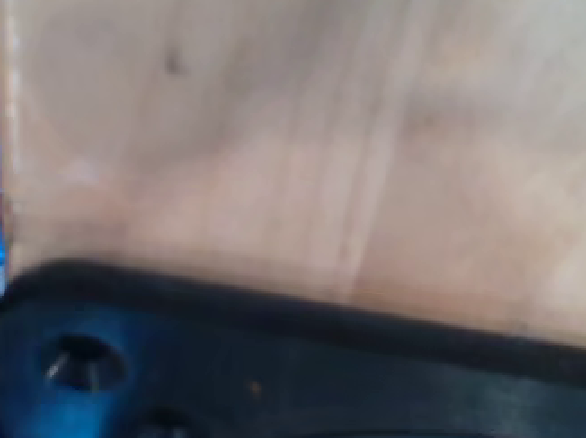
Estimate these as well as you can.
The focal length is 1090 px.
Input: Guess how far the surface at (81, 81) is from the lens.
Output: 10.7 cm
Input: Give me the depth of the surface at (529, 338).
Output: 12.7 cm
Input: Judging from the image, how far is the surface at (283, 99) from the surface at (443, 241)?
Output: 2.5 cm
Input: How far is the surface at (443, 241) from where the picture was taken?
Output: 11.8 cm
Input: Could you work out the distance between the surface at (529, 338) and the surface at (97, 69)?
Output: 5.8 cm
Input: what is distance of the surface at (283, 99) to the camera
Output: 10.7 cm
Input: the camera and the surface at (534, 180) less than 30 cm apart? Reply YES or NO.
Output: YES
